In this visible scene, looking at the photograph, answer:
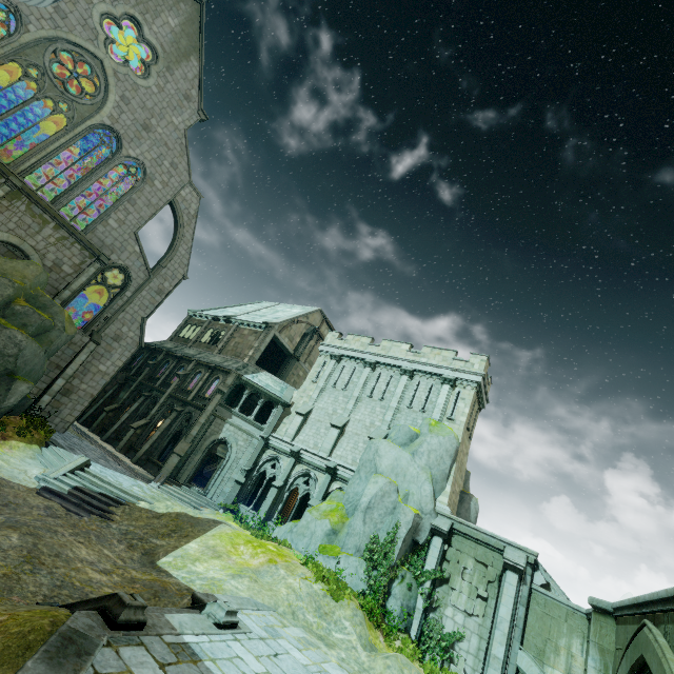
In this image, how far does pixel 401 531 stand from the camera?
17016mm

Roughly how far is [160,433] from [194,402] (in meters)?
3.13

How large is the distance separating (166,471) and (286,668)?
59.8ft

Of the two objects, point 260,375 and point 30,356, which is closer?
point 30,356

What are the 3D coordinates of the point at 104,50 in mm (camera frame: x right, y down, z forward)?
(-15019, -18561, 21797)

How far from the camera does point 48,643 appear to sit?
4875 mm

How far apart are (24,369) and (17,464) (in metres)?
5.70

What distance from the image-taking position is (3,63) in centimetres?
1839

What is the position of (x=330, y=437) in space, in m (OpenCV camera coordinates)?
(-0.49, 7.15, 23.97)

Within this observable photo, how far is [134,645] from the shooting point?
5922 millimetres

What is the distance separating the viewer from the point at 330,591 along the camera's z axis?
545 inches

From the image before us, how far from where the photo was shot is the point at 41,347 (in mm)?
18266

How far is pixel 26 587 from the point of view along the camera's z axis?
749 centimetres

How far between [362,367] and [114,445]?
20994 mm

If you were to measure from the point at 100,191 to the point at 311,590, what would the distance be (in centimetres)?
3789

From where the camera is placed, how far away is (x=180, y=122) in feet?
86.5

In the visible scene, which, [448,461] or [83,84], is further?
[83,84]

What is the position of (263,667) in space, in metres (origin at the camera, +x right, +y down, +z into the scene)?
(-1.63, 7.36, 7.52)

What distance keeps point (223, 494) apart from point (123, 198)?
22.2 m

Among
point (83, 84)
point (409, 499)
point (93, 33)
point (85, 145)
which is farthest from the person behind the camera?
point (85, 145)

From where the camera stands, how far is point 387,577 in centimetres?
1591

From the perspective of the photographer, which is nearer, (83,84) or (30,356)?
(30,356)

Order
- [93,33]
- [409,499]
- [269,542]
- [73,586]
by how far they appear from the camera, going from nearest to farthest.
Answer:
1. [73,586]
2. [269,542]
3. [409,499]
4. [93,33]
